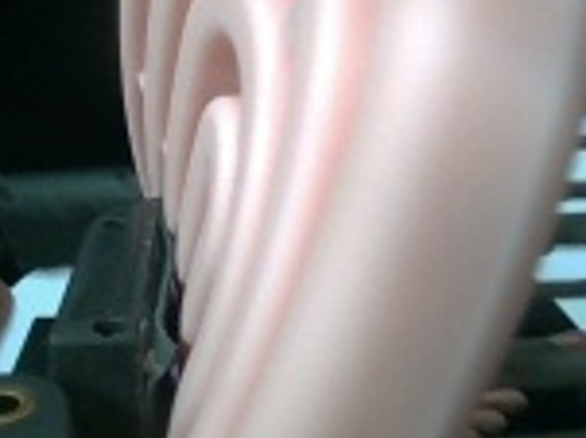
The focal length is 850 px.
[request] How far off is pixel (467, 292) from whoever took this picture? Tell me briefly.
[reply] Approximately 4.3 centimetres.
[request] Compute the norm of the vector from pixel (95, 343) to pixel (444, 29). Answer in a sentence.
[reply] The distance is about 4.9 centimetres.
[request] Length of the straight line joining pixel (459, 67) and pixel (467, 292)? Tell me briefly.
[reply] Around 1.1 centimetres.
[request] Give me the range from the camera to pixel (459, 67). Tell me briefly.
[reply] Somewhere near 4.1 centimetres.
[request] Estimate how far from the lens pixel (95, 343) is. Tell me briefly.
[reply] 7.7 centimetres.
